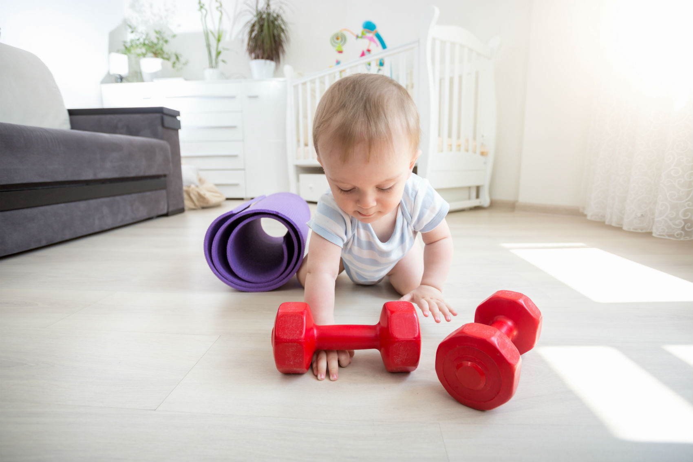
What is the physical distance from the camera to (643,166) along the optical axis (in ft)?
5.18

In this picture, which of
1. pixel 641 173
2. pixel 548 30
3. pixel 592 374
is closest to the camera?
pixel 592 374

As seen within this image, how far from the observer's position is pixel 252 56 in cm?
329

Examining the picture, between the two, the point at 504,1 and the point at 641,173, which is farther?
the point at 504,1

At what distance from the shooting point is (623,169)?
1.71m

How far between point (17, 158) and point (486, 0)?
8.79 ft

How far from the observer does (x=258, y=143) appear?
308 cm

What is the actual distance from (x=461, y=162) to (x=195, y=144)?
2.06 m

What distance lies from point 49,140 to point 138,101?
2048mm

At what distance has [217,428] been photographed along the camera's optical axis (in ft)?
1.49

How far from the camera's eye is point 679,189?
143 cm

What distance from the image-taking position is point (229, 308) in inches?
33.0

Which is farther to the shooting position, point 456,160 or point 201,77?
point 201,77

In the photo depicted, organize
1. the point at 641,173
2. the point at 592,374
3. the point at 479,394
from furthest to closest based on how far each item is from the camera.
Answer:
the point at 641,173 → the point at 592,374 → the point at 479,394

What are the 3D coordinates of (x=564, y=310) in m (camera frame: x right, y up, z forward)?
(0.45, -0.16, 0.80)

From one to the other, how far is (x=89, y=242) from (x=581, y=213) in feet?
7.80

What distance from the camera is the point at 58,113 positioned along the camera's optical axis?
192cm

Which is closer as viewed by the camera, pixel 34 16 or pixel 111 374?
pixel 111 374

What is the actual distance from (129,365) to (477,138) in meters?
2.31

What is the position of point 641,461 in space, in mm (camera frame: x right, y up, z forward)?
(302, -236, 399)

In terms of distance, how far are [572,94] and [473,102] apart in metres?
0.52

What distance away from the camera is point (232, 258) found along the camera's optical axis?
971 mm

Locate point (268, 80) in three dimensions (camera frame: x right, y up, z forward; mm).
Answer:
(-602, 1158, 2994)
